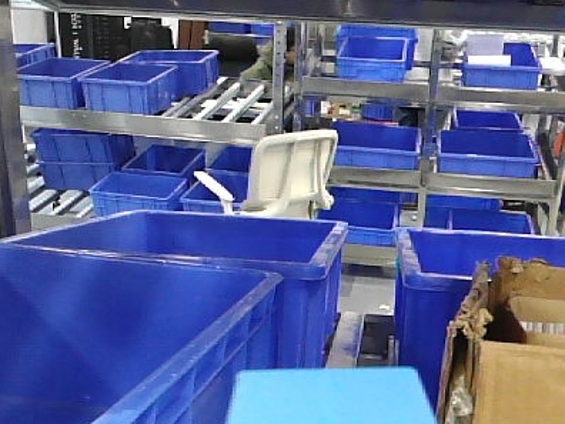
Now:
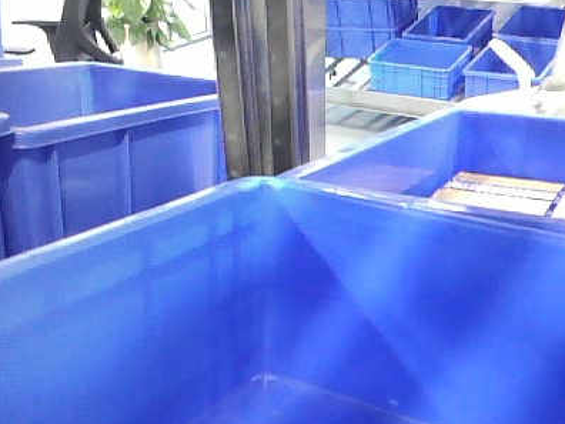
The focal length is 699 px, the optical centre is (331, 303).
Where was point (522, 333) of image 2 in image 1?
[165, 328]
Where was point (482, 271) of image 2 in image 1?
[134, 290]
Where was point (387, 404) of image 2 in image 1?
[82, 400]
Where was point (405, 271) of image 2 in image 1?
[84, 297]
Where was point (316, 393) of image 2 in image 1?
[26, 401]
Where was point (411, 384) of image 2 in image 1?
[97, 380]
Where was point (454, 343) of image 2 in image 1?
[123, 343]
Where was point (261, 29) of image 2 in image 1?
out of view
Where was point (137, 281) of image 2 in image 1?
out of view
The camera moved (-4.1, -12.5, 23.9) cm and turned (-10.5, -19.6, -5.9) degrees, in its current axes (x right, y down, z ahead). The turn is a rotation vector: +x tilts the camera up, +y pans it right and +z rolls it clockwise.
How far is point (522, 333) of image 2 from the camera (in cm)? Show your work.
Same point in image 1: (165, 328)
Lens distortion: small
Without the rotation = (165, 328) rotated by (10.5, 19.6, 5.9) degrees = (412, 194)
Disparity in y = 194 - 333 = -139 px
Pixels from centre = 194 - 303 = -109 px
Depth = (focal length · move down - pixels from centre · move ahead) / disparity = (699 · (-12.5) - (-109) · 23.9) / (-139) = (-8737.5 - (-2605.1)) / (-139) = -6132.4 / (-139) = 44.1 cm
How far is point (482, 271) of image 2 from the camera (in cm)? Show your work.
Same point in image 1: (134, 290)
Lens distortion: small
Without the rotation = (134, 290) rotated by (10.5, 19.6, 5.9) degrees = (386, 154)
Disparity in y = 154 - 271 = -117 px
Pixels from centre = 154 - 303 = -149 px
Depth = (focal length · move down - pixels from centre · move ahead) / disparity = (699 · (-12.5) - (-149) · 23.9) / (-117) = (-8737.5 - (-3561.1)) / (-117) = -5176.4 / (-117) = 44.2 cm
